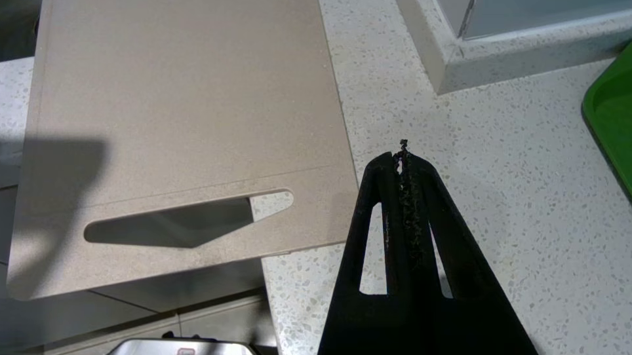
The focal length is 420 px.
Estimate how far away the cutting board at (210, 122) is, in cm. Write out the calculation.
True span ≈ 25.2 cm
Edges: (27, 122), (343, 122)
Apparent span = 343 - 27 = 316 px
Distance = focal length × true span / apparent span = 420 × 25.2 / 316 = 33.5 cm
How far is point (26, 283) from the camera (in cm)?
28.2
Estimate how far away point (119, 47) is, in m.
0.355
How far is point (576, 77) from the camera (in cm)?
35.3
